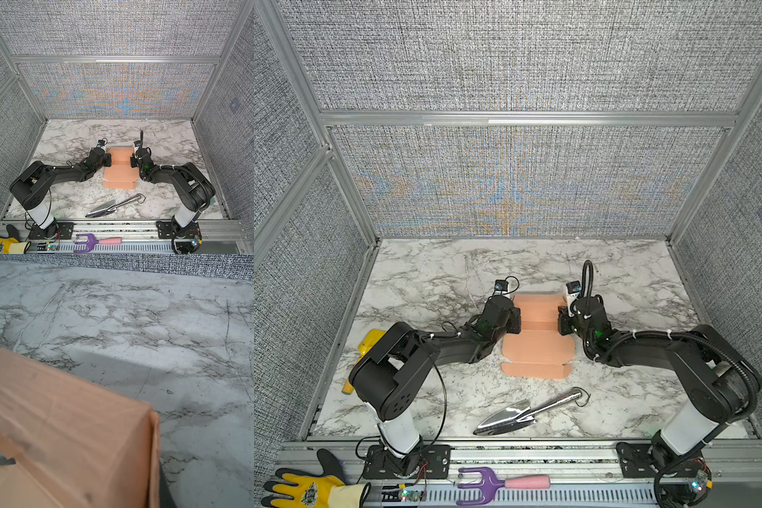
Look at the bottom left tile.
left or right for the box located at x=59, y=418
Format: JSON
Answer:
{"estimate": "left"}
